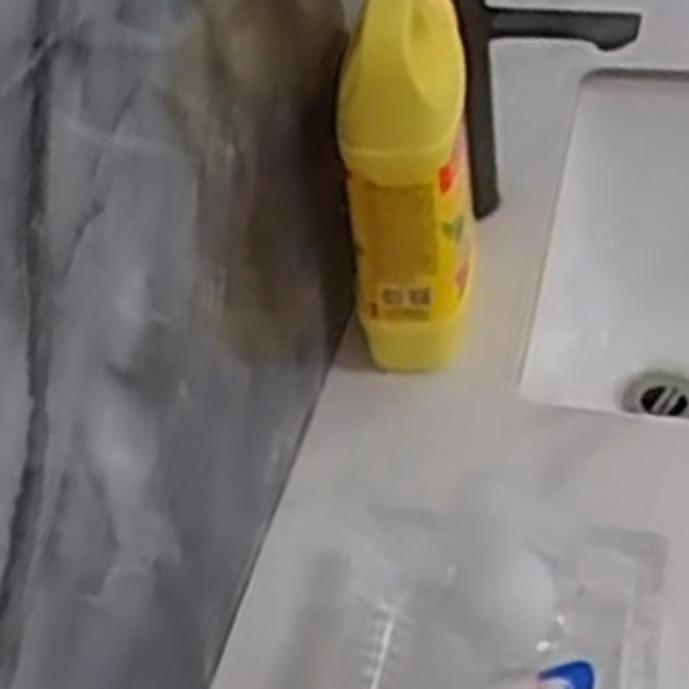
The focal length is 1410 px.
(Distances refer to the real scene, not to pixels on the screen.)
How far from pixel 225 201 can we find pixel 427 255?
15.8cm

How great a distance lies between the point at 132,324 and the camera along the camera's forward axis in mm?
552

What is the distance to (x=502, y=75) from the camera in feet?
3.70

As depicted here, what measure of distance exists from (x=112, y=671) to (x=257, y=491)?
172 mm

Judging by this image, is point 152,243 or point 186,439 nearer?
point 152,243

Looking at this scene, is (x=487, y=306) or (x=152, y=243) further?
(x=487, y=306)

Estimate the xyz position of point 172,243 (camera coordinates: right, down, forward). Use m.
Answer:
(-0.071, -0.042, 0.586)

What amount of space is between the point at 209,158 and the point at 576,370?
47.2cm

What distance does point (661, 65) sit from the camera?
1.06 m

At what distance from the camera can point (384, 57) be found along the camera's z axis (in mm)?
699

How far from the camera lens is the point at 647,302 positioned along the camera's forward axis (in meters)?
1.00

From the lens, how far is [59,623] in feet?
1.67

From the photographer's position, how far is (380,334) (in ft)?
2.66

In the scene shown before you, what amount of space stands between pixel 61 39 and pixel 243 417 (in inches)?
10.70

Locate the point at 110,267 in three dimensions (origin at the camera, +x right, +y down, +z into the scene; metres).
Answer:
(-0.087, -0.029, 0.527)

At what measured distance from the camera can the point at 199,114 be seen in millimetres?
597

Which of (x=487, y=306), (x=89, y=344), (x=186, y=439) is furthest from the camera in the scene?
(x=487, y=306)

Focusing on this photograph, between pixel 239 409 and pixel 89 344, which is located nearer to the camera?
pixel 89 344

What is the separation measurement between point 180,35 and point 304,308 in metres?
0.24

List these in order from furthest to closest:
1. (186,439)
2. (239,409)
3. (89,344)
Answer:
1. (239,409)
2. (186,439)
3. (89,344)

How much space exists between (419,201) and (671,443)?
0.21 metres

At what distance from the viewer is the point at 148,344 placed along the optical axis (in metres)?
0.57

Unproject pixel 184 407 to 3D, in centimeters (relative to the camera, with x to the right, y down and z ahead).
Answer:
(-6.8, 2.6, 60.9)
